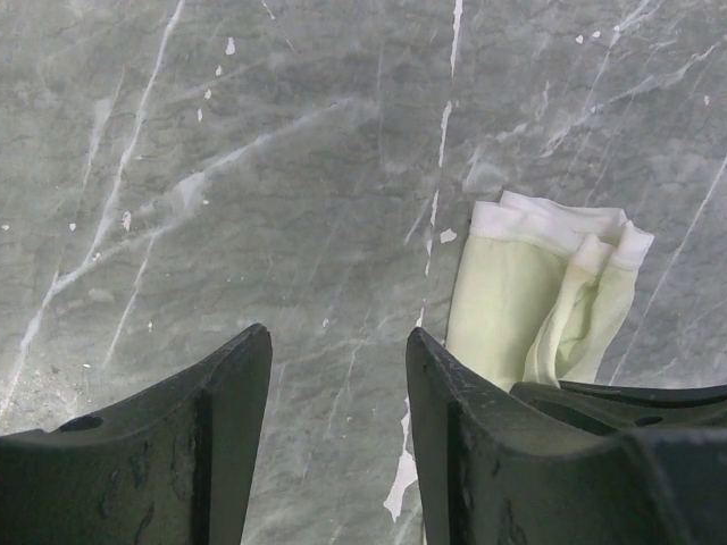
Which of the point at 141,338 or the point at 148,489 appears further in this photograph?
the point at 141,338

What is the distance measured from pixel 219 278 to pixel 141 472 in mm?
158

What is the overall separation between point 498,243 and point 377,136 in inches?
3.17

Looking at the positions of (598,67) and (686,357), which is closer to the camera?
(598,67)

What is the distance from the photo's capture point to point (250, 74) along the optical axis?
204 mm

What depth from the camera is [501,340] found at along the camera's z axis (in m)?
0.25

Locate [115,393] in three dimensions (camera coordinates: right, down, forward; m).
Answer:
(-0.106, 0.052, 0.206)

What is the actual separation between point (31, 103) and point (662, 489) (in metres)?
0.22

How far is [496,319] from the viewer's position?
0.820 feet

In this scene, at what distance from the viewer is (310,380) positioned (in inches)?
9.13

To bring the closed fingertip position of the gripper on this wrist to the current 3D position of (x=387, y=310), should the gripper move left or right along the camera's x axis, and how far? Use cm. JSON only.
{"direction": "right", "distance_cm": 2.0}

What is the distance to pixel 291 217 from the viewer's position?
218mm

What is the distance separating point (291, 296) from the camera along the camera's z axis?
223mm

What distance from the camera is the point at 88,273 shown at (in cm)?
19.6

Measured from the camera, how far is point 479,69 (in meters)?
0.23

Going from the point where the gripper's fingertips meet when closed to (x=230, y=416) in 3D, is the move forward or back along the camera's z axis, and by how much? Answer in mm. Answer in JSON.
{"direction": "back", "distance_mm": 49}

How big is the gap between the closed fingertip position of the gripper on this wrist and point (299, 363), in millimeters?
86

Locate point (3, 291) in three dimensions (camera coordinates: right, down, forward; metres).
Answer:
(-0.140, 0.007, 0.188)

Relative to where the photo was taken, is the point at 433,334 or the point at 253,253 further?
the point at 433,334

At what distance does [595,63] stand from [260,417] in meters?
0.24

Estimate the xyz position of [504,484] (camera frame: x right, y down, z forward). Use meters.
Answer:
(0.015, 0.023, 0.053)

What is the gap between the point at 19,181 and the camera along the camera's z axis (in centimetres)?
18.4

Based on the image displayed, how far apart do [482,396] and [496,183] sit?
0.578 feet

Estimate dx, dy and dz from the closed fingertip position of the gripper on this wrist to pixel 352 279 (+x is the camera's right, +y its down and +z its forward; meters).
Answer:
(0.003, -0.015, 0.082)

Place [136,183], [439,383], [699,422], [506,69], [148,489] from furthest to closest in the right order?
[506,69] → [136,183] → [699,422] → [439,383] → [148,489]

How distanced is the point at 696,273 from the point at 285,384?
0.25 metres

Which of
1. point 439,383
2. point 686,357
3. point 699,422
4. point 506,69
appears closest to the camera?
point 439,383
